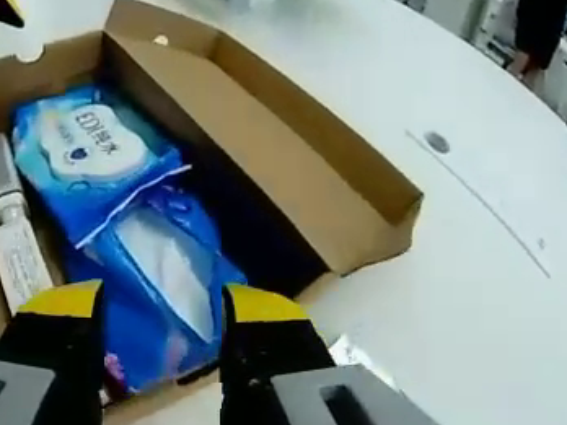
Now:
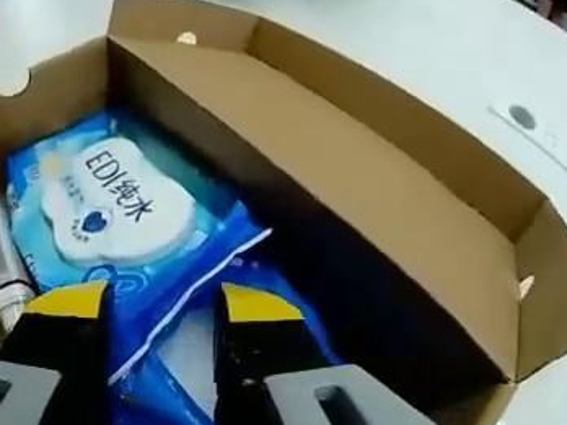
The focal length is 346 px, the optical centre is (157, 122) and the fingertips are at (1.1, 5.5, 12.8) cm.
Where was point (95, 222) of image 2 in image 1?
[79, 153]
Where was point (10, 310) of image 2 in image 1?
[9, 210]
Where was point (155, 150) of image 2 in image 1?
[125, 114]
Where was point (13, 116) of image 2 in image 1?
[26, 77]
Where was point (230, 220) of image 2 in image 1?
[167, 157]
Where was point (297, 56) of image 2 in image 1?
[243, 65]
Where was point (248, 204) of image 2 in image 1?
[181, 151]
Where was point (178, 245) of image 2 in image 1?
[133, 171]
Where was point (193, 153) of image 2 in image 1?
[151, 118]
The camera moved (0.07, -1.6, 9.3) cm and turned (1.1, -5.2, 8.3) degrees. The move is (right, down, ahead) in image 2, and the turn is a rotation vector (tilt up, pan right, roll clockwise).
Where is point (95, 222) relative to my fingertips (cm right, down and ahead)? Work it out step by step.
Same point in image 1: (79, 153)
Lens distortion: small
Without the rotation = (79, 153) rotated by (-1.1, 5.2, -8.3) degrees = (117, 168)
Shift in y = 168 - 222 = -54 px
Pixels from centre = 168 - 122 = 46 px
Depth = (focal length × move down - pixels from centre × move ahead) / shift = (346 × (-1.6) - 46 × 9.3) / (-54) = (-553.6 - 427.8) / (-54) = -981.4 / (-54) = 18.2 cm
Right of the camera ≈ -3.4 cm
Down from the camera ≈ 5.5 cm
Offset = (right, down, depth) - fingertips = (-3.4, 5.5, 18.2) - (1.1, 5.5, 12.8) = (-4.5, 0.0, 5.4) cm
Between the fingers? no
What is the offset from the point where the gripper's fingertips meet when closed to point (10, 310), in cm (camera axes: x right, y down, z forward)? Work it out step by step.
Same point in image 1: (9, 210)
Lens distortion: too large to triangulate
Estimated depth ≈ 15.3 cm
Right of the camera ≈ -7.9 cm
Down from the camera ≈ 10.1 cm
Offset = (right, down, depth) - fingertips = (-7.9, 10.1, 15.3) - (1.1, 5.5, 12.8) = (-9.0, 4.6, 2.5) cm
Between the fingers? no
